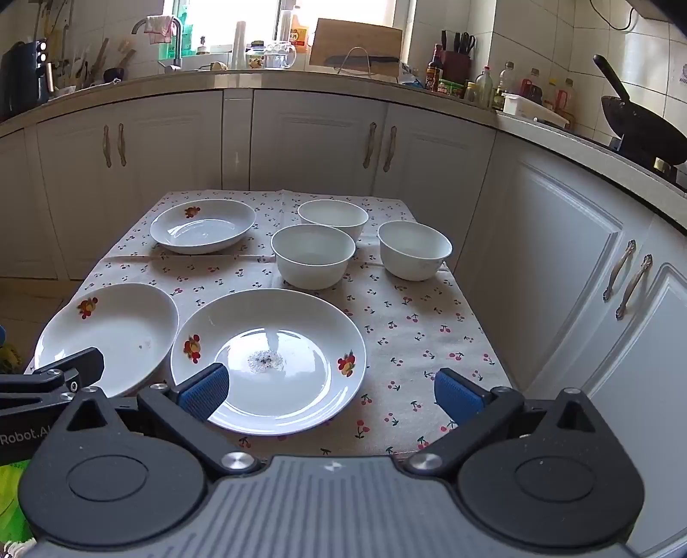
How far from the camera would you say the spot at pixel (414, 420) is?
A) 0.268 metres
B) 0.123 metres
-> A
Tell me the distance from the camera to the spot at pixel (127, 225).
A) 0.929 metres
B) 0.507 metres
-> A
Give the depth of the spot at pixel (96, 338) relative to the camera.
A) 0.174 metres
B) 0.104 metres
C) 0.294 metres
-> C
What's the additional depth of the spot at pixel (571, 202) compared with the spot at pixel (368, 389)?
A) 0.478 metres
B) 0.277 metres
C) 0.161 metres
-> B
